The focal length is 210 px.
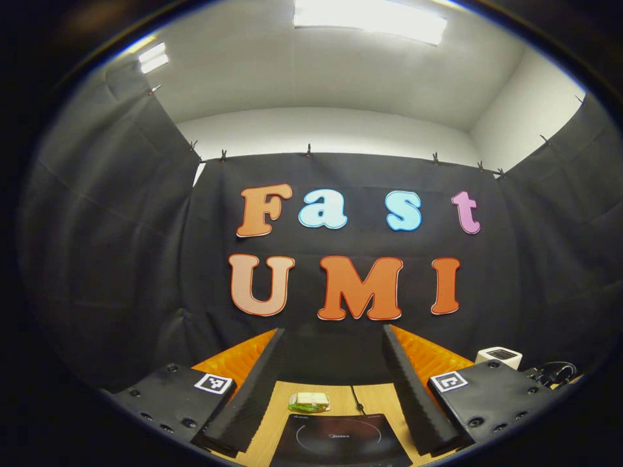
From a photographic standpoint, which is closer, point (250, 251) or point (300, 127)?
point (250, 251)

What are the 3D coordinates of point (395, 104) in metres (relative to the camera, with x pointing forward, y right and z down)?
(1.698, 0.885, -1.634)

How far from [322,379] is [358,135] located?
214.2 cm

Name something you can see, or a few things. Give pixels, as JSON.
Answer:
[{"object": "cooktop", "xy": [339, 441]}, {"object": "sandwich", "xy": [309, 402]}]

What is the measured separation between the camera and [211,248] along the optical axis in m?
0.856

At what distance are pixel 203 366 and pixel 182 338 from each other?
868 millimetres

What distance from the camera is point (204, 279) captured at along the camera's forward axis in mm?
806

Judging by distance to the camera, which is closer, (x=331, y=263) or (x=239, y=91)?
(x=331, y=263)

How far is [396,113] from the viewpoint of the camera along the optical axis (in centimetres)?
183.9

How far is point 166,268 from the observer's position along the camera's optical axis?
2.310ft

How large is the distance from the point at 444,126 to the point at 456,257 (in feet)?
7.030

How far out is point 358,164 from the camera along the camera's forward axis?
37.48 inches

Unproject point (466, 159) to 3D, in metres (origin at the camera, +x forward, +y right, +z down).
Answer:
(1.598, 1.639, -0.913)

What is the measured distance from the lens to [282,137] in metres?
1.816

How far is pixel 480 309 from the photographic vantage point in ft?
2.091

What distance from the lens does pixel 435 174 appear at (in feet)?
2.919

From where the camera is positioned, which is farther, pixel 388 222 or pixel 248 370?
pixel 388 222

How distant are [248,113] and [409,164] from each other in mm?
2044
